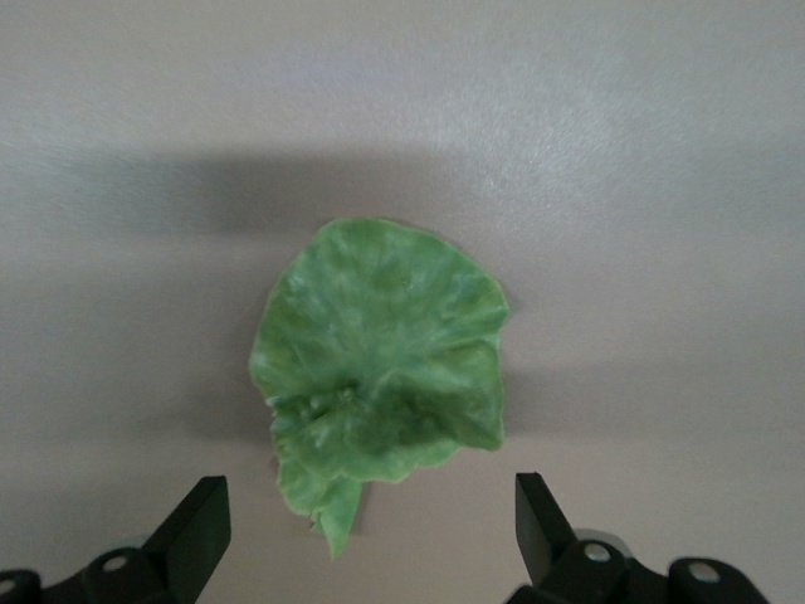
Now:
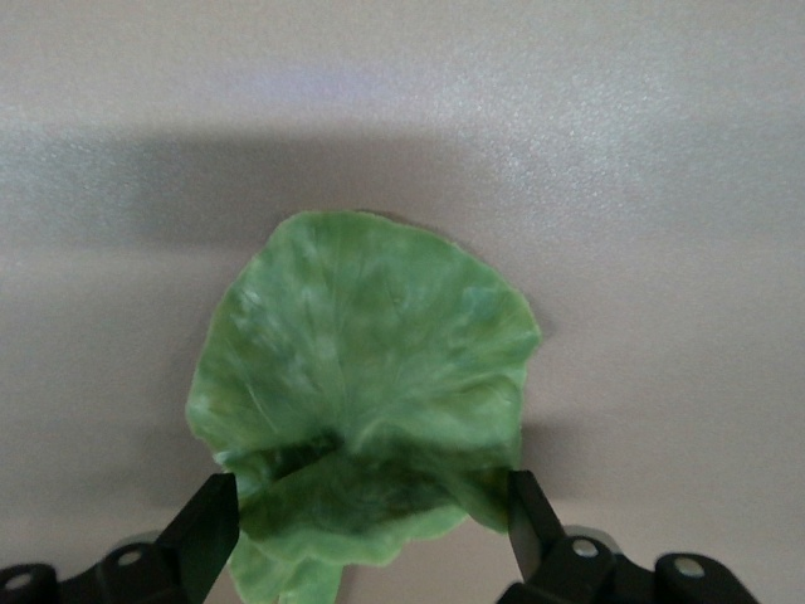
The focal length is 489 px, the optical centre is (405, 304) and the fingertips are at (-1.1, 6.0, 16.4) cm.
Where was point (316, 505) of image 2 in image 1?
[346, 435]
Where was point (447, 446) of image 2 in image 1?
[443, 390]
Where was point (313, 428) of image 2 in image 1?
[342, 378]
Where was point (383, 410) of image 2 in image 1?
[394, 364]
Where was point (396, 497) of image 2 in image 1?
[406, 431]
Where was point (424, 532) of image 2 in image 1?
[428, 461]
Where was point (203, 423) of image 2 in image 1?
[262, 373]
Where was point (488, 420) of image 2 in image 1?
[473, 372]
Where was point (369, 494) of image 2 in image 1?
[385, 428]
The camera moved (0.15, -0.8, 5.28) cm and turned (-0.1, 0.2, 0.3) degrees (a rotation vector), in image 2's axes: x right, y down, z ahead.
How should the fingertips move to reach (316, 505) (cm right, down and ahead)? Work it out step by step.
Same point in image 1: (346, 435)
Lens distortion: small
With the camera's turn undone = (346, 435) rotated by (0.1, -0.2, -0.3) degrees = (345, 434)
Disparity in y = 434 - 505 = -71 px
Pixels from centre = 434 - 304 = 130 px
Depth = (focal length * move down - pixels from centre * move ahead) / disparity = (489 * (-0.8) - 130 * 5.28) / (-71) = (-391.2 - 686.4) / (-71) = -1077.6 / (-71) = 15.2 cm
Right of the camera = (x - centre x) * depth / focal length = (316 - 405) * 15.2 / 489 = -2.8 cm
Down from the camera = (y - centre y) * depth / focal length = (505 - 304) * 15.2 / 489 = 6.2 cm
Offset = (right, down, depth) - fingertips = (-2.8, 6.2, 15.2) - (-1.1, 6.0, 16.4) = (-1.7, 0.2, -1.2) cm
Between the fingers? yes
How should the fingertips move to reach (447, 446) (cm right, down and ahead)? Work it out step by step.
Same point in image 1: (443, 390)
Lens distortion: small
With the camera's turn undone = (443, 390) rotated by (0.1, -0.2, -0.3) degrees = (442, 389)
Disparity in y = 389 - 446 = -57 px
Pixels from centre = 389 - 304 = 85 px
Depth = (focal length * move down - pixels from centre * move ahead) / disparity = (489 * (-0.8) - 85 * 5.28) / (-57) = (-391.2 - 448.8) / (-57) = -840 / (-57) = 14.7 cm
Right of the camera = (x - centre x) * depth / focal length = (447 - 405) * 14.7 / 489 = 1.3 cm
Down from the camera = (y - centre y) * depth / focal length = (446 - 304) * 14.7 / 489 = 4.3 cm
Offset = (right, down, depth) - fingertips = (1.3, 4.3, 14.7) - (-1.1, 6.0, 16.4) = (2.4, -1.7, -1.7) cm
Between the fingers? no
